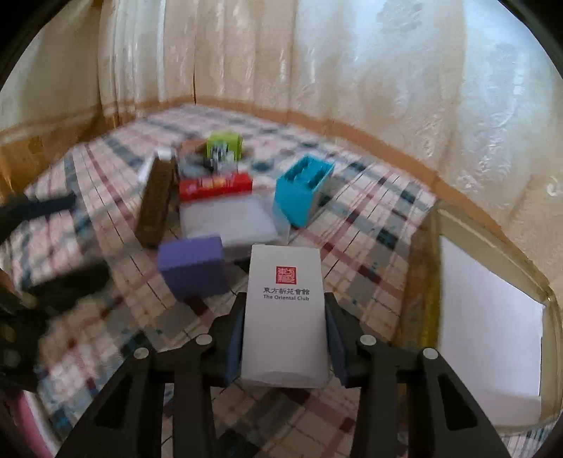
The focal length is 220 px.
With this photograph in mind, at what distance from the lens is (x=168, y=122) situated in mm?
362

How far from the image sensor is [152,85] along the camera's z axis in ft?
1.552

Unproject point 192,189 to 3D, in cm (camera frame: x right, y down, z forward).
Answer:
(-7.5, -4.3, 16.1)

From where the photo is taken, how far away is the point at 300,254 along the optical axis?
124mm

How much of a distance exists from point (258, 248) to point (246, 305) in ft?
0.117

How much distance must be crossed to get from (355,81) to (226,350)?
379 mm

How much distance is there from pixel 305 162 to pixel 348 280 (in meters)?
0.112

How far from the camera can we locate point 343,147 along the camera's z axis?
1.079 feet

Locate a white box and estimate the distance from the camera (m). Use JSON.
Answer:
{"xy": [285, 317], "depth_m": 0.099}

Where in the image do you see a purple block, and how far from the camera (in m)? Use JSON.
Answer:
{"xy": [192, 266], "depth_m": 0.109}

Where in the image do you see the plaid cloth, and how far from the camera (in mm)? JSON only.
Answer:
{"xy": [352, 226], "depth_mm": 201}

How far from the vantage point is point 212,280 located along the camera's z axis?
124 millimetres

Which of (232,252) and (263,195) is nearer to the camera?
(232,252)

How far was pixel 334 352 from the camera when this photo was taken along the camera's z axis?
82 mm

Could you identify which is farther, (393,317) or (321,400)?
(393,317)

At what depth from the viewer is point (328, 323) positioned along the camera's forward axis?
97mm

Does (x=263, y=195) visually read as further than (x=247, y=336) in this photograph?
Yes

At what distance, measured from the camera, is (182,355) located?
66 mm

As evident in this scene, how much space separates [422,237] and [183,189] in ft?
0.697

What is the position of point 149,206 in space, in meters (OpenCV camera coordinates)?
(-0.112, -0.030, 0.153)

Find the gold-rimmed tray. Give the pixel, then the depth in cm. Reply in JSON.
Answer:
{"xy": [422, 268], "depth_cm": 13.8}
